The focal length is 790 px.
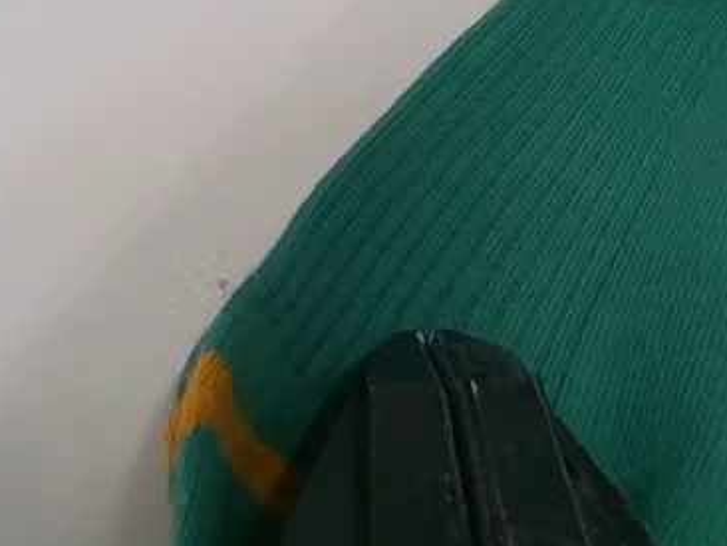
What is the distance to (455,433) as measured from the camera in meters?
0.07

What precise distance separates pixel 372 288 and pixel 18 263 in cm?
4.6

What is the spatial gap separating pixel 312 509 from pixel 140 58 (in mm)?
83

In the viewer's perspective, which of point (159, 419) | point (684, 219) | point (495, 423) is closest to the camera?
point (495, 423)

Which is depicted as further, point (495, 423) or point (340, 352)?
point (340, 352)

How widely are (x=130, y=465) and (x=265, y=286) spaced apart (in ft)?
0.09

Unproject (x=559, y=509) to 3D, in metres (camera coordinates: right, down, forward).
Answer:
(0.016, 0.019, 0.062)

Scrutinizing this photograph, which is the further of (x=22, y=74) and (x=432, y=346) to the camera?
(x=22, y=74)

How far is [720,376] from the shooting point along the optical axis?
0.10 metres

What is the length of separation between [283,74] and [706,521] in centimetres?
8.5

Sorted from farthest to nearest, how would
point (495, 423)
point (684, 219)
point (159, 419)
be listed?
1. point (684, 219)
2. point (159, 419)
3. point (495, 423)

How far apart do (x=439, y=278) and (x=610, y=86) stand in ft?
0.16

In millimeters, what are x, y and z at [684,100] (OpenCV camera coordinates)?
(52, -28, 126)

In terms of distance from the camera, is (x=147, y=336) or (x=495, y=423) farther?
(x=147, y=336)

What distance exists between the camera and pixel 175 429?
8.9cm

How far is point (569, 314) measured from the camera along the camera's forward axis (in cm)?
10.2

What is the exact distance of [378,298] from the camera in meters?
0.10

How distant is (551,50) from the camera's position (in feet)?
0.41

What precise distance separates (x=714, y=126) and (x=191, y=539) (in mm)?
100

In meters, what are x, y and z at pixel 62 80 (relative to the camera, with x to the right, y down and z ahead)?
(-0.045, -0.029, 0.118)

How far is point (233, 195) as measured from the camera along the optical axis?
0.11 meters

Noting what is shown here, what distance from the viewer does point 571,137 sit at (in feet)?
0.38

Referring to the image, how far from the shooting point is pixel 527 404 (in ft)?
0.24
